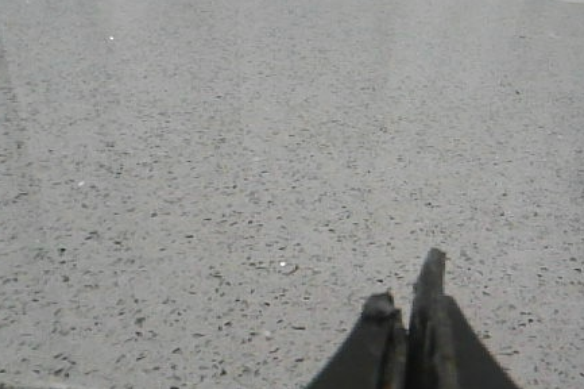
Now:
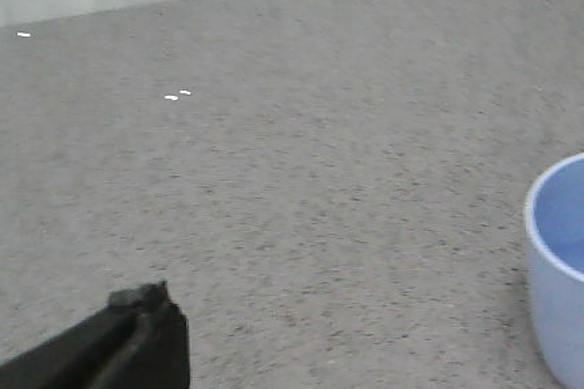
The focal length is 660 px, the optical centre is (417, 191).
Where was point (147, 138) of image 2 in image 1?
[269, 12]
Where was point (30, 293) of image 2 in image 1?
[133, 55]
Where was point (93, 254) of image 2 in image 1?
[200, 52]
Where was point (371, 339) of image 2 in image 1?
[461, 157]
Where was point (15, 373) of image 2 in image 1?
on the gripper
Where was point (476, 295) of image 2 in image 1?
[572, 159]
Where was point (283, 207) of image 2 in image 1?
[388, 72]
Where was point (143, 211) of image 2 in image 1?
[254, 43]
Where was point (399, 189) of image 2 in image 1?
[502, 89]
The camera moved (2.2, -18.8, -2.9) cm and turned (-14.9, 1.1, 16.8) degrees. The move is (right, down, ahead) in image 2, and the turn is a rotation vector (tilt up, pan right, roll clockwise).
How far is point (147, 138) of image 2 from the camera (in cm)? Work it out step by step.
Match in image 1: (269, 12)
Lens distortion: small
With the camera's turn undone = (269, 12) rotated by (14.9, -1.1, -16.8) degrees = (162, -129)
Parallax in y = -129 - 138 = -267 px
Pixels from centre = -129 - 191 = -320 px
Depth = (focal length × move down - pixels from centre × move ahead) / parallax = (660 × (-18.8) - (-320) × (-2.9)) / (-267) = (-12408 - 928) / (-267) = -13336 / (-267) = 49.9 cm
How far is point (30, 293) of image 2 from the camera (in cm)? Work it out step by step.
Match in image 1: (133, 55)
Lens distortion: small
With the camera's turn undone = (133, 55) rotated by (14.9, -1.1, -16.8) degrees = (40, -36)
Parallax in y = -36 - 293 = -329 px
Pixels from centre = -36 - 191 = -227 px
Depth = (focal length × move down - pixels from centre × move ahead) / parallax = (660 × (-18.8) - (-227) × (-2.9)) / (-329) = (-12408 - 658.3) / (-329) = -13066.3 / (-329) = 39.7 cm
